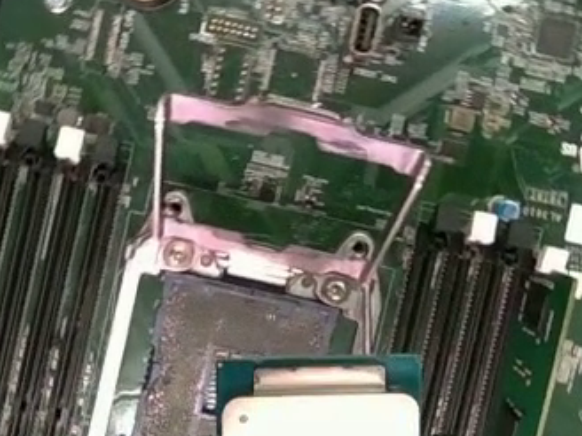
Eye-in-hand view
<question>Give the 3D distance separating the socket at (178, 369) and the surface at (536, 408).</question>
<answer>Roughly 9.9cm in a straight line.</answer>
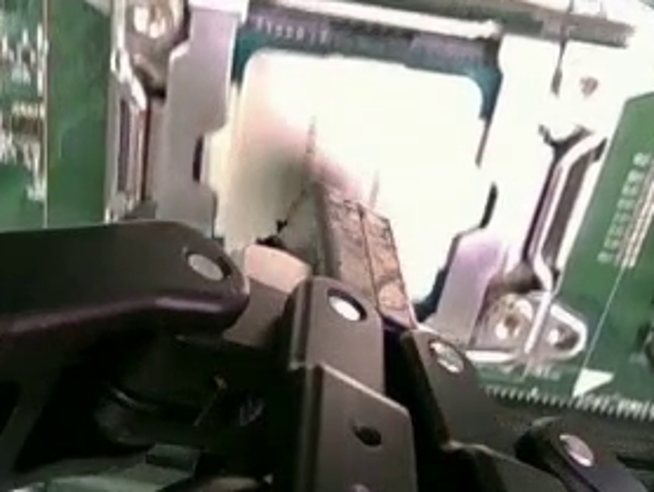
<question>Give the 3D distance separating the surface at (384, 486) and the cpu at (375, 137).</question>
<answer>Roughly 8.0cm in a straight line.</answer>
